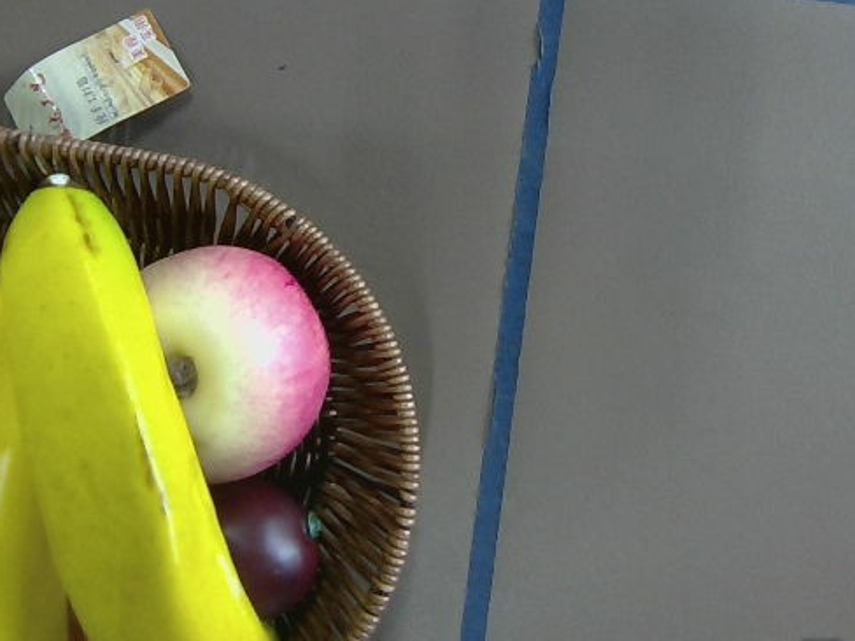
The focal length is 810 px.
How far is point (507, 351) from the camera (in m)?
0.337
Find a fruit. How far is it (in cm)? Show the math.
Pixel: (242, 335)
Edge pixels: (212, 245), (282, 456)
Size in the image = sqrt((282 - 212)^2 + (456 - 245)^2) = 222 px
Real size ≈ 7.6 cm
Distance = focal length * real size / size in the image = 810 * 7.6 / 222 = 27.7 cm
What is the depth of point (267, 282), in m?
0.278
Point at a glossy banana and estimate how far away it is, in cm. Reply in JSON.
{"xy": [134, 531], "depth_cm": 19.1}
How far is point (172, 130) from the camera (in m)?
0.340
